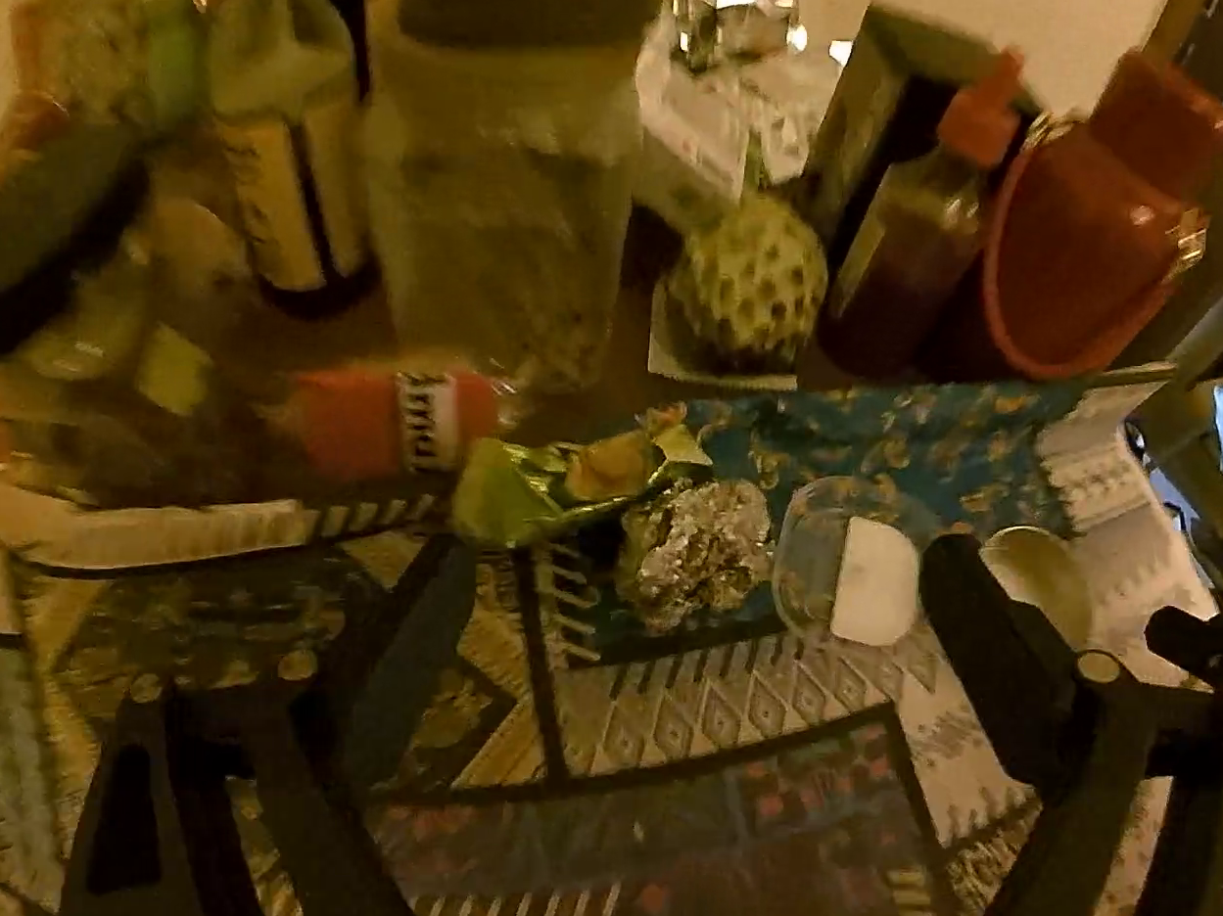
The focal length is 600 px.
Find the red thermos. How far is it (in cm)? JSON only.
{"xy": [1107, 218], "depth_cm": 20.0}
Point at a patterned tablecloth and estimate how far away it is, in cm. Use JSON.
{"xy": [696, 727], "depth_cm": 18.2}
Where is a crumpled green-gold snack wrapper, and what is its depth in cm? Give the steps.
Location: (579, 487)
Opposite edges: (454, 496), (676, 481)
Span in pixels = √((676 - 454)² + (496 - 481)²) = 223 px
Real span ≈ 7.2 cm
Depth = focal length × real span / span in pixels = 600 × 7.2 / 223 = 19.4 cm
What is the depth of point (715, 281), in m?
0.244
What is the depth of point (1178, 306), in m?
1.134
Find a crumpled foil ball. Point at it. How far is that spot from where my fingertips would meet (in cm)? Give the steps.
Where the fingertips would meet: at (696, 533), depth ≈ 13.1 cm
Crumpled foil ball: at (696, 556), depth ≈ 18.0 cm
Ahead = object depth - fingertip depth = 18.0 - 13.1 = 4.9 cm
Right of the fingertips ≈ 0.0 cm
Down from the fingertips ≈ 2.1 cm
Total distance = √(ahead² + right² + down²) = √(4.9² + 0.0² + 2.1²) = 5.3 cm
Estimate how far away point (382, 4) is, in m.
0.195
